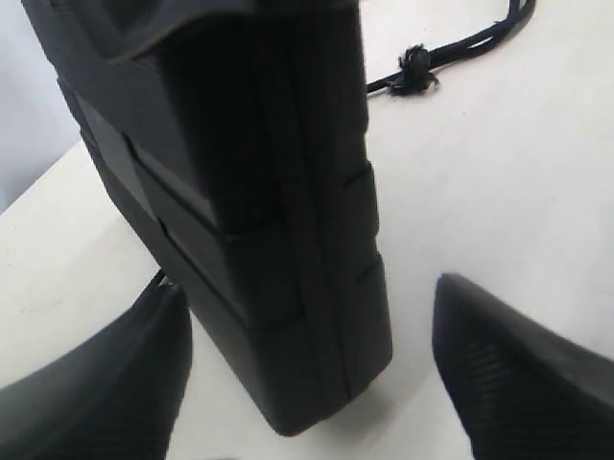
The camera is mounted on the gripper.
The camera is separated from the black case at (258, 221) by 12.7 centimetres.
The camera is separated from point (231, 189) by 11.9 centimetres.
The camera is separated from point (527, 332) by 8.8 centimetres.
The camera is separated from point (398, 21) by 40.4 centimetres.
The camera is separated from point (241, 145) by 11.5 centimetres.
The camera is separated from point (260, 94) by 11.2 centimetres.
